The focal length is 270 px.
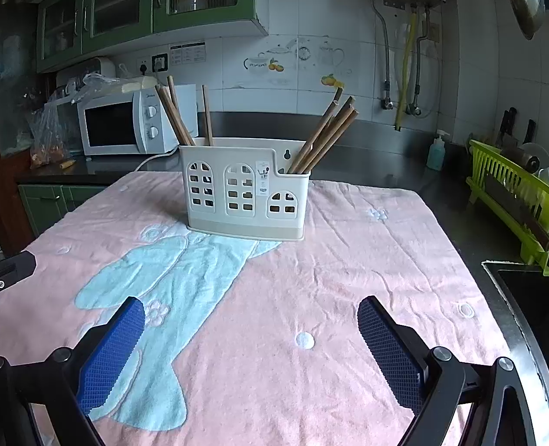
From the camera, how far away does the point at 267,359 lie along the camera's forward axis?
0.237 meters

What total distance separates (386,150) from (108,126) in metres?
1.176

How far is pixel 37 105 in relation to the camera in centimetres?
90.6

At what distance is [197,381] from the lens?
209 millimetres

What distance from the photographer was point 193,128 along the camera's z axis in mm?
1062

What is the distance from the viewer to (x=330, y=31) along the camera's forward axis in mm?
896

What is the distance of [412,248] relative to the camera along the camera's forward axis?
0.407 metres

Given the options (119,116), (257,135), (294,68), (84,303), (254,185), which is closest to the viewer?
(84,303)

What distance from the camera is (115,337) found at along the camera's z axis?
0.077 meters

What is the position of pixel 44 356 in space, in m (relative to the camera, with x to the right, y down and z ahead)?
(-0.250, 0.150, 0.185)

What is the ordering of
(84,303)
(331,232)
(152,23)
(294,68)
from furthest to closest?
(294,68)
(152,23)
(331,232)
(84,303)

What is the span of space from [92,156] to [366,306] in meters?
1.201

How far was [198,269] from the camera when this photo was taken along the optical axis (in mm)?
348

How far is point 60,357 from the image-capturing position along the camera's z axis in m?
0.055

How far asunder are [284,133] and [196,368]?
3.476 ft

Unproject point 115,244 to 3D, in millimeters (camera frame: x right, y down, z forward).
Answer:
(-258, 35, 380)

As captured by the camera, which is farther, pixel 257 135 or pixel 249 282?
pixel 257 135

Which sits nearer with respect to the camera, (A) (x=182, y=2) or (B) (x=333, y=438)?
(B) (x=333, y=438)

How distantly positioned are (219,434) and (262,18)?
3.580 ft

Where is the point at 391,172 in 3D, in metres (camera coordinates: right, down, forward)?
(0.394, -0.168, 0.826)

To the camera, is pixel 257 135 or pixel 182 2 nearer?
pixel 182 2

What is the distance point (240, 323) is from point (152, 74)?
4.138ft

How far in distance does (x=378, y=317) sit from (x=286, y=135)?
1.119m
